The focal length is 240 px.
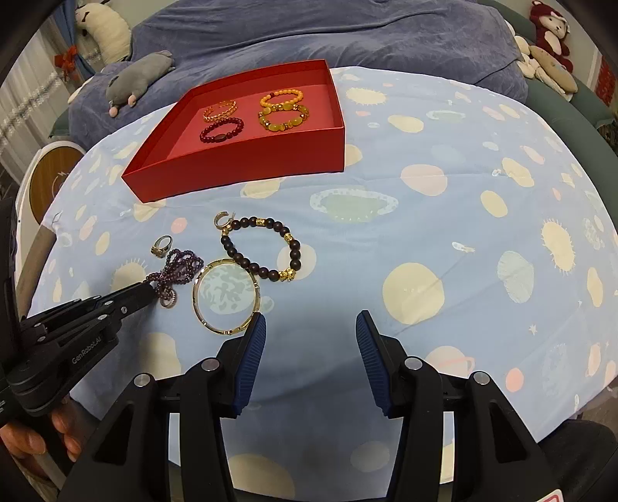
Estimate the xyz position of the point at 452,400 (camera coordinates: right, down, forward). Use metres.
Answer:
(0.049, 0.049, 0.062)

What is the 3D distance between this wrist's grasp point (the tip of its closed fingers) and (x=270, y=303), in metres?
0.05

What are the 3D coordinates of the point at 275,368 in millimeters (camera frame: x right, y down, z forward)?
(-23, 70, 143)

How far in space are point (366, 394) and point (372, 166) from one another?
19.6 cm

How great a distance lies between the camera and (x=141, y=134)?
35.4 cm

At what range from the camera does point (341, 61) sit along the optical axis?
62.0 centimetres

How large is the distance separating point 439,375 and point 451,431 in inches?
3.68

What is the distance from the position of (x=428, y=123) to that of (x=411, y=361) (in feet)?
0.98

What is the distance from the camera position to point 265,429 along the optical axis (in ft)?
0.41

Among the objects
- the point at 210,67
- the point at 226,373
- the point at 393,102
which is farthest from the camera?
the point at 210,67

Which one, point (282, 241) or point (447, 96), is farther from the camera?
point (447, 96)

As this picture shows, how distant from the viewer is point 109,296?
0.13 meters

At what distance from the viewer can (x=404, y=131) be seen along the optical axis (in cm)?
23.9

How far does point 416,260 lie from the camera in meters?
0.17

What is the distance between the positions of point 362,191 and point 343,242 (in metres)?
0.06

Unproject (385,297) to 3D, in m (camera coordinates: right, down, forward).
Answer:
(0.051, 0.026, 0.157)

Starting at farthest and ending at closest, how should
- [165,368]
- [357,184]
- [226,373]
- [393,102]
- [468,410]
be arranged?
[393,102] > [357,184] > [165,368] > [226,373] > [468,410]

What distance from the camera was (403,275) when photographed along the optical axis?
0.532ft

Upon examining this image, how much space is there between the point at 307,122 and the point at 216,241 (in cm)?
18.5

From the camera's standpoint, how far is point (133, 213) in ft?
0.76

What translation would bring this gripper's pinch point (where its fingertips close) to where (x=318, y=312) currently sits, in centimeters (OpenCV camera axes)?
(0.4, -0.1, 2.8)

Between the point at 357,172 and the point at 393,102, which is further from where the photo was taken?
the point at 393,102

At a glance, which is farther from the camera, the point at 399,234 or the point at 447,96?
the point at 447,96

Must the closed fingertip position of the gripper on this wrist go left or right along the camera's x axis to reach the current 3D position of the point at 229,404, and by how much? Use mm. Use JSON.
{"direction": "left", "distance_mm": 27}

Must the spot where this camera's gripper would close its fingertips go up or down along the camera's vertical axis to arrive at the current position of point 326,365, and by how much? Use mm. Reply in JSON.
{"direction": "down", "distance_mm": 30}

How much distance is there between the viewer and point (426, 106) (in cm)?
27.1

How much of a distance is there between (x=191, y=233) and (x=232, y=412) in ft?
0.58
